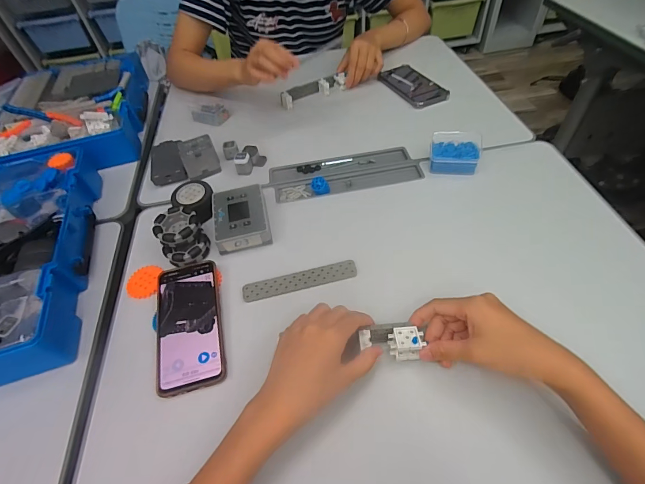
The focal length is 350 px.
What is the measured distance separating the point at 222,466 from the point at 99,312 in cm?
28.1

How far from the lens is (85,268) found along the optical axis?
49.5cm

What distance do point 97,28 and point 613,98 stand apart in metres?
2.242

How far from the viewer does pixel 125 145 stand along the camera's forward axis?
0.636 m

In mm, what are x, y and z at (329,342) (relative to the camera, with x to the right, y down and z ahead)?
(6, 93, 326)

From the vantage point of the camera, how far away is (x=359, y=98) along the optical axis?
738 millimetres

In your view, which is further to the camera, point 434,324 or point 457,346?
point 434,324

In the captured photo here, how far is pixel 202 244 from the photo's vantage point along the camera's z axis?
0.484 m

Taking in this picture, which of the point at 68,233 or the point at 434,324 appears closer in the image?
the point at 434,324

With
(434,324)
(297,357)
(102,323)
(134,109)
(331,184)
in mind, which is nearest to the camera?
(297,357)

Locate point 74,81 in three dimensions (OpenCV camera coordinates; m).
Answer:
(-0.531, -0.343, 0.749)

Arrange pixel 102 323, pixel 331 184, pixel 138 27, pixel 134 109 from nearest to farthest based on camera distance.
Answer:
1. pixel 102 323
2. pixel 331 184
3. pixel 134 109
4. pixel 138 27

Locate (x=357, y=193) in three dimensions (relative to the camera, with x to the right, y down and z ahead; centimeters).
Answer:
(5.7, -8.0, 57.2)

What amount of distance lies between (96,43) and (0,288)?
1909 millimetres

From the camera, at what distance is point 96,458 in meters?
0.349

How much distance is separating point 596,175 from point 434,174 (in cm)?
108.7

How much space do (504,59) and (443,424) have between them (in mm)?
2167

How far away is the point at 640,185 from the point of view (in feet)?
3.821

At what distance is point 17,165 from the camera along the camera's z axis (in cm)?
57.5

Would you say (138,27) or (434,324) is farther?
(138,27)

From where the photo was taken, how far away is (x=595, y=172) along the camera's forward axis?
1.269m

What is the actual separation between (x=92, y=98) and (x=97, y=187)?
234mm

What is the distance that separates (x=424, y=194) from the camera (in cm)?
56.2
